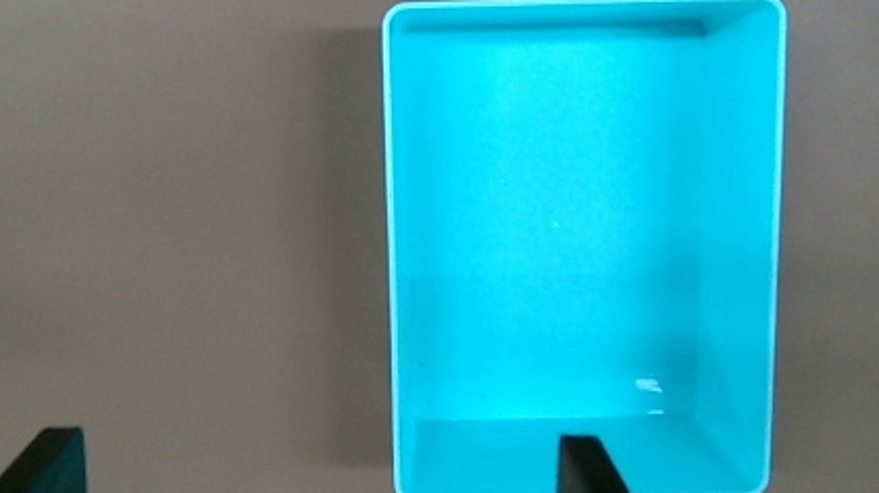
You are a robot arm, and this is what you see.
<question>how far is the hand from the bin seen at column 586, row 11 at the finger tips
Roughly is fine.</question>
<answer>39 centimeters</answer>
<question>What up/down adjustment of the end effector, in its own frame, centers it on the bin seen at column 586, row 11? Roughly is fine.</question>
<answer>11 centimeters up</answer>
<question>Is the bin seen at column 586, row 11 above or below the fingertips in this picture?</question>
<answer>above</answer>
